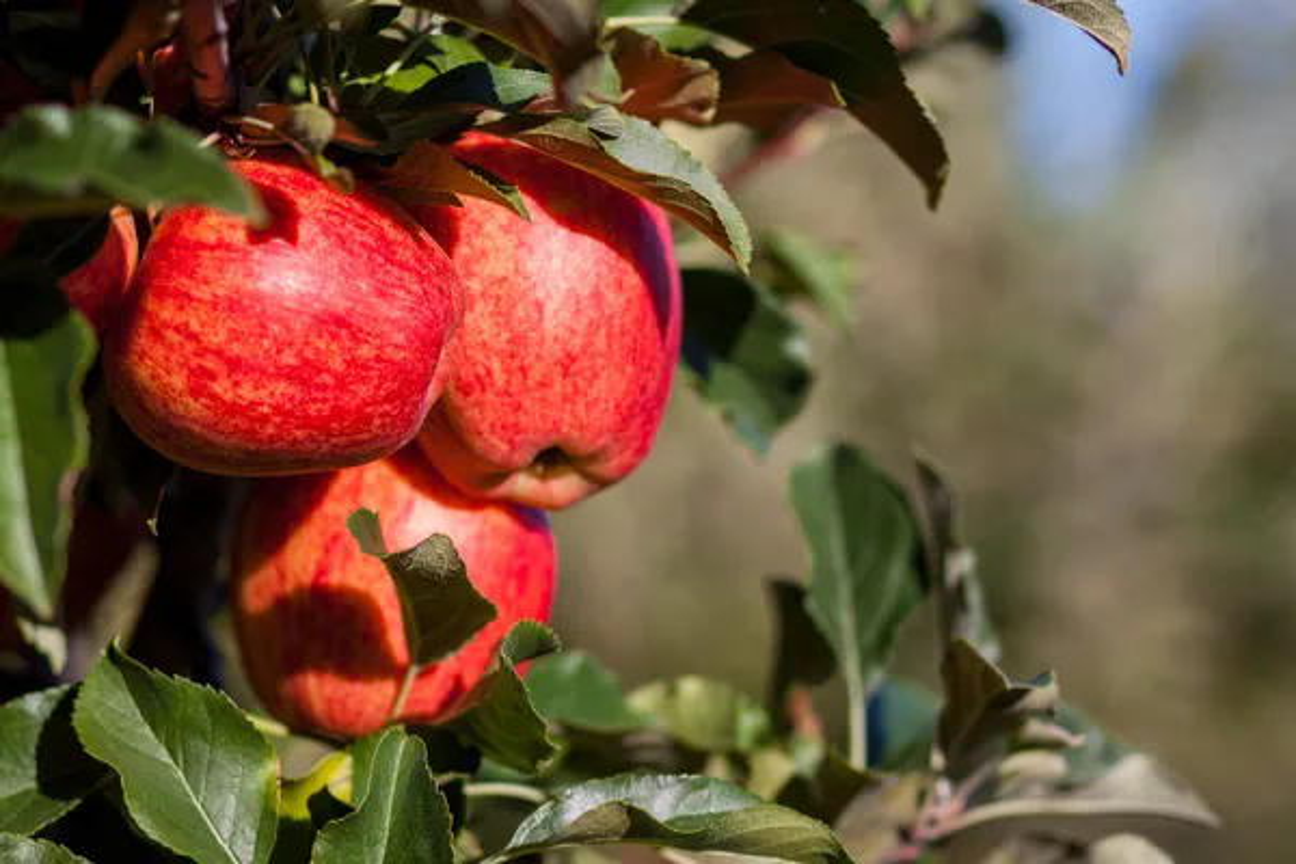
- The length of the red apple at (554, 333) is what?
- 7 cm
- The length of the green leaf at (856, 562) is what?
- 9 cm
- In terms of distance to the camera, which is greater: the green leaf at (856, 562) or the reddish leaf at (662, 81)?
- the green leaf
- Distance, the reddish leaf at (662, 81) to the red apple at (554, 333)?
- 6 cm
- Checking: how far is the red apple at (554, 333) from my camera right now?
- 44 cm
